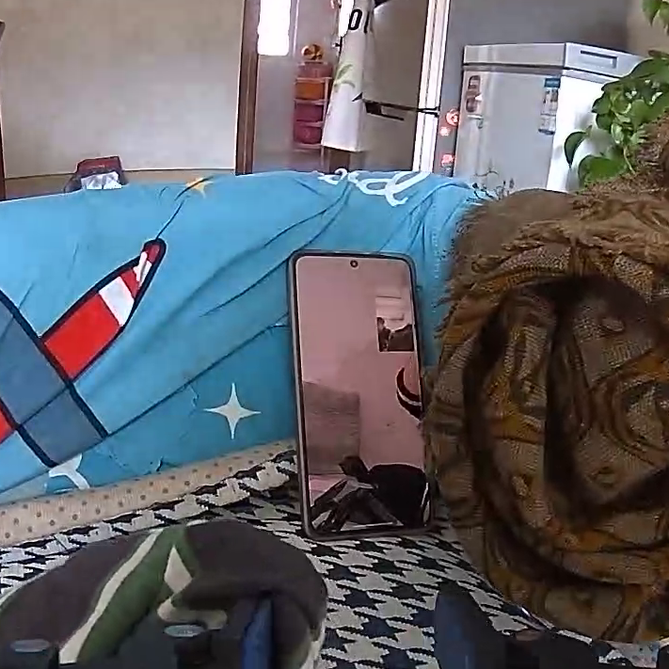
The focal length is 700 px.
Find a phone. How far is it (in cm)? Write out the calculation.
Location: (358, 391)
Edge pixels: (348, 253), (368, 532)
Span in pixels = √((368 - 348)² + (532 - 253)²) = 280 px
Real span ≈ 15.9 cm
Depth = focal length × real span / span in pixels = 700 × 15.9 / 280 = 39.8 cm
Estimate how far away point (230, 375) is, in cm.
39.5
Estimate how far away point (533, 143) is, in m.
1.24
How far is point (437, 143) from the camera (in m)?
1.65
